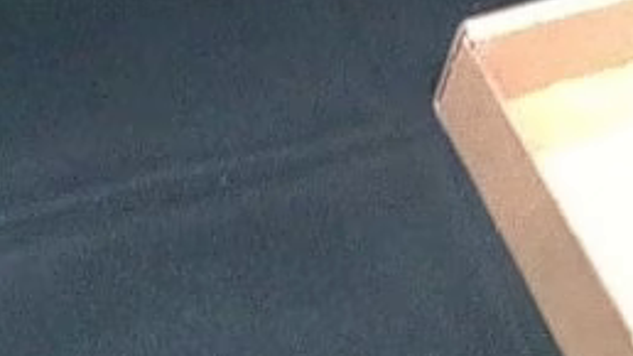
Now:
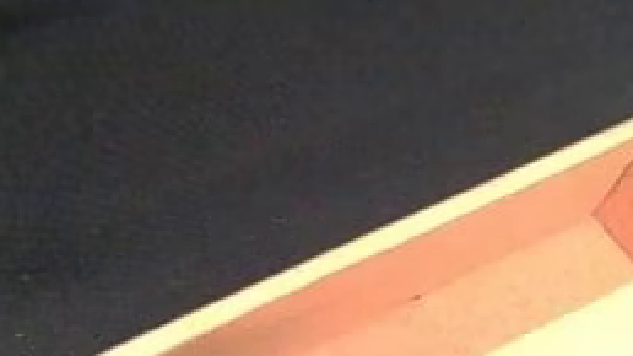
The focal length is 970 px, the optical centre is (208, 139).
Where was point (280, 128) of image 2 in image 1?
out of view
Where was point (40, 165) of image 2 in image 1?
out of view
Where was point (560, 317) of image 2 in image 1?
out of view
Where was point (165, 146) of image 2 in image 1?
out of view
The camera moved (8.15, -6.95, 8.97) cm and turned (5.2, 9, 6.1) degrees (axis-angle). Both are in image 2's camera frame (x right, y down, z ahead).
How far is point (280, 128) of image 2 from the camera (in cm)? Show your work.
Same point in image 1: out of view, so can't triangulate
Estimated depth ≈ 29.5 cm
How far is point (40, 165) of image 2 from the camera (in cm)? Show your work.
Same point in image 1: out of view, so can't triangulate
Estimated depth ≈ 27.6 cm
